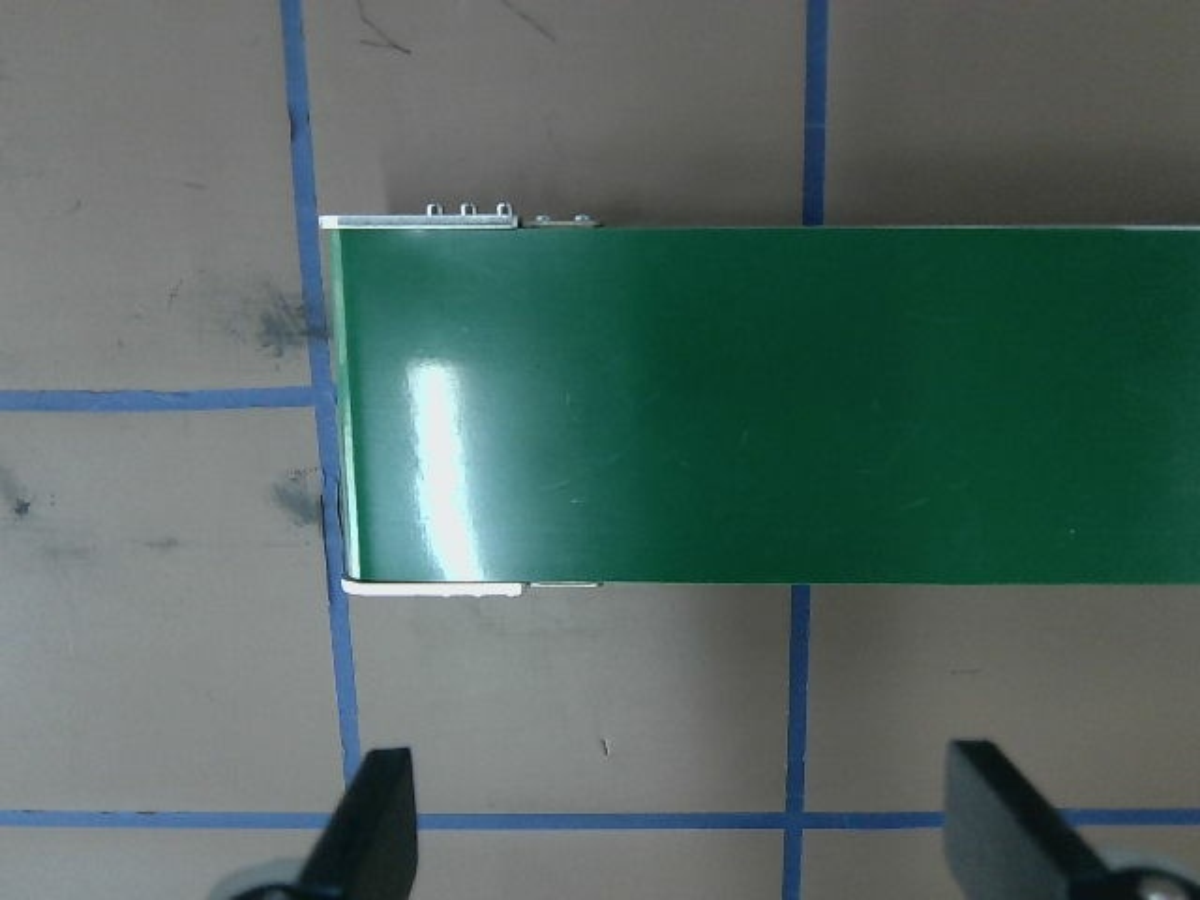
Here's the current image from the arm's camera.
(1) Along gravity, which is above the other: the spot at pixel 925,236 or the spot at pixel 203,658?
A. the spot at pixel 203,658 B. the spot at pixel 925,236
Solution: B
